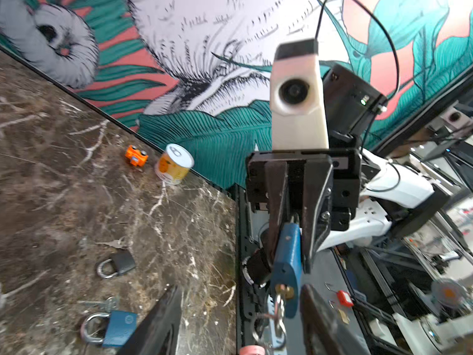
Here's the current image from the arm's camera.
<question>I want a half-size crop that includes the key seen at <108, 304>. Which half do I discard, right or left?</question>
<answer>Right.</answer>
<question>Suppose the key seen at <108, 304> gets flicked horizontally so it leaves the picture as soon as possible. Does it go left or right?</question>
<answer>Left.</answer>
